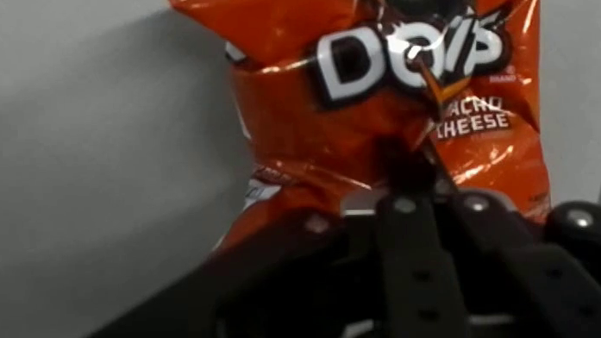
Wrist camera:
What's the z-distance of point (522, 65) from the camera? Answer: Its depth is about 6.3 in.
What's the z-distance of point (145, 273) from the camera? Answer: Its depth is about 9.4 in.
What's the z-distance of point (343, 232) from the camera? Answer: Its depth is about 4.7 in.
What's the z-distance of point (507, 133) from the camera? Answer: Its depth is about 6.4 in.
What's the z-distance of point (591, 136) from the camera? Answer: Its depth is about 9.9 in.
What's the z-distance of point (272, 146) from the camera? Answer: Its depth is about 6.2 in.
